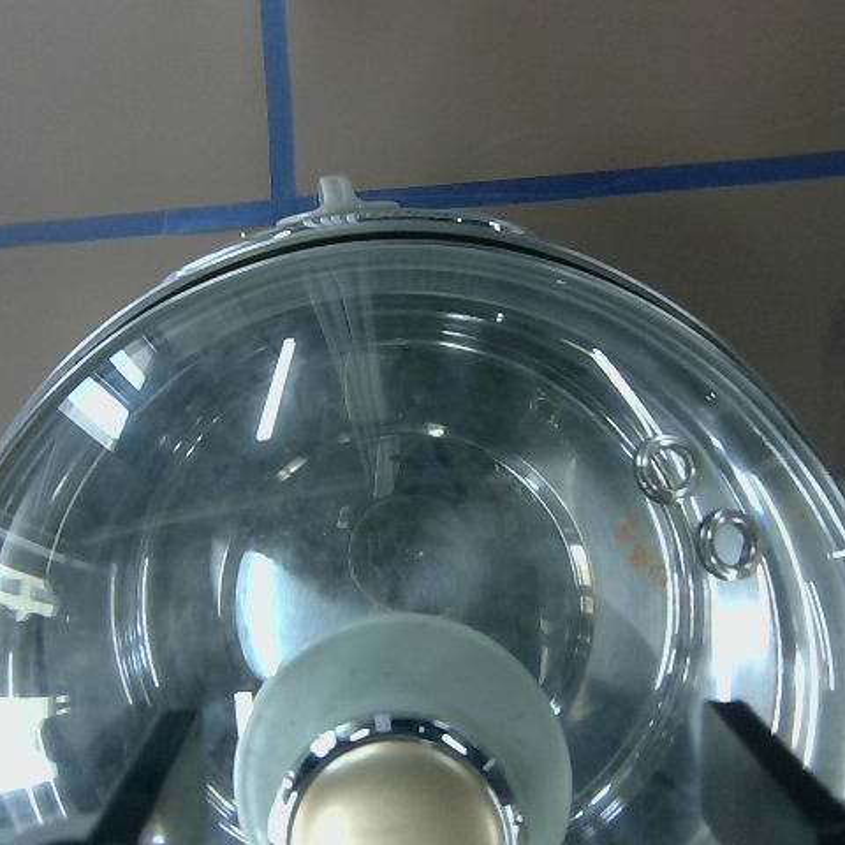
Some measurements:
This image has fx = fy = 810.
(1) To bring the lid near (249, 479) to the beige-gold knob near (402, 791), is the motion to the right or to the left in the image?
Solution: right
(2) Would a robot that picked up the lid near (249, 479) and carried it to the beige-gold knob near (402, 791) need to move it farther from the camera or closer to the camera?
Solution: closer
(3) In this photo, which way must the lid near (249, 479) travel vertically to reach the beige-gold knob near (402, 791): up or down?
Solution: down
